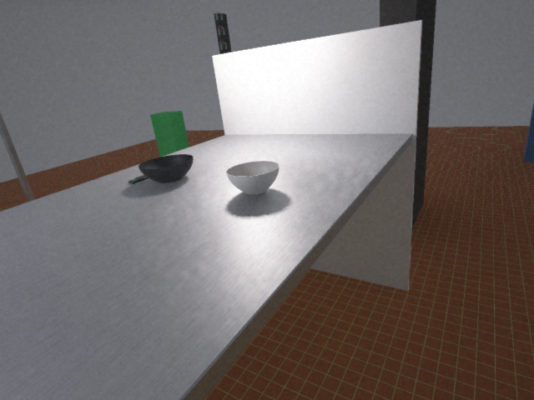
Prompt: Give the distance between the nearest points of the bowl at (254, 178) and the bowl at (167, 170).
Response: 18.8 centimeters

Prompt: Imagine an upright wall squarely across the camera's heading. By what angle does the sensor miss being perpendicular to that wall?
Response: 69 deg

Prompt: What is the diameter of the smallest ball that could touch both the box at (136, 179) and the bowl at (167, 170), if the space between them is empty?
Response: 2.5 centimeters

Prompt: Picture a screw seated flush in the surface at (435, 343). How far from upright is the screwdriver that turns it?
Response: 0 deg

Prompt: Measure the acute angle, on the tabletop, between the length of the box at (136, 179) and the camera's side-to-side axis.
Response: 54 deg

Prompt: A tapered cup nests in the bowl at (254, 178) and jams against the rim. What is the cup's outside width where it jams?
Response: 12.7 centimeters

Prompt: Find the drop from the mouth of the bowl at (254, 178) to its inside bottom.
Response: 5.4 centimeters

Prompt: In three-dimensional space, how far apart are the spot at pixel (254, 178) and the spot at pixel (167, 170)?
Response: 31.3 centimeters

